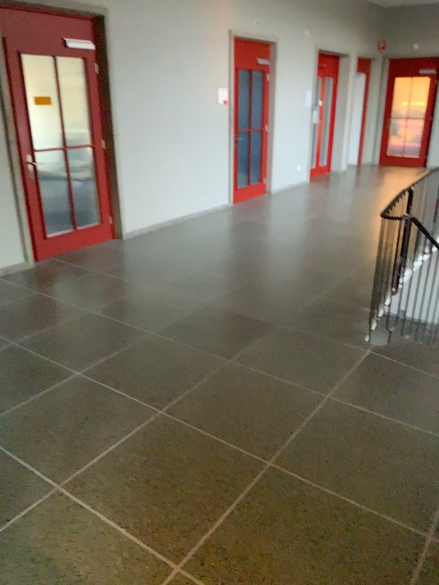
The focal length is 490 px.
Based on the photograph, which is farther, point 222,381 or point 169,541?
point 222,381

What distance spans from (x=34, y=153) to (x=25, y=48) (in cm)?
94

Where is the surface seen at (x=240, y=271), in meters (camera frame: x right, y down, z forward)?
(0.21, -0.14, 4.78)

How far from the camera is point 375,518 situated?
6.53 feet

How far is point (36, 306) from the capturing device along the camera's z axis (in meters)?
3.99

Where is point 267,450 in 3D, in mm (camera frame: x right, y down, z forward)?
(240, 804, 2383)

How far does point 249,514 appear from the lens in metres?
2.02

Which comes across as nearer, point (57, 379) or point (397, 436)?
point (397, 436)

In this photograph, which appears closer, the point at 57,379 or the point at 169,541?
the point at 169,541

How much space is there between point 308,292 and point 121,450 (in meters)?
2.40

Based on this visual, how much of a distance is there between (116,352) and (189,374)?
0.58 meters

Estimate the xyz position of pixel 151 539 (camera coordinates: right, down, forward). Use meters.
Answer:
(-0.26, 0.99, 1.90)

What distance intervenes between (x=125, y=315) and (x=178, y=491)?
1916 mm

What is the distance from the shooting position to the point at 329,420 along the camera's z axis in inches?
103

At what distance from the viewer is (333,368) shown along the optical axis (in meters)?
3.12

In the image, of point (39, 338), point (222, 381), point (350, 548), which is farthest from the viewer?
point (39, 338)

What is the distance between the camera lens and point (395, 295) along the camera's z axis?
11.3 ft

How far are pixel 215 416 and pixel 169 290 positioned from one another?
6.10 ft

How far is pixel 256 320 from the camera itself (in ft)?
12.4

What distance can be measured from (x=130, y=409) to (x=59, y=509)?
74 cm

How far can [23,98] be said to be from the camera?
177 inches

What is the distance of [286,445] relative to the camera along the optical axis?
2.41 meters

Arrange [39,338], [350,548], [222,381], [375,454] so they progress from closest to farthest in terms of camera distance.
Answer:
[350,548]
[375,454]
[222,381]
[39,338]
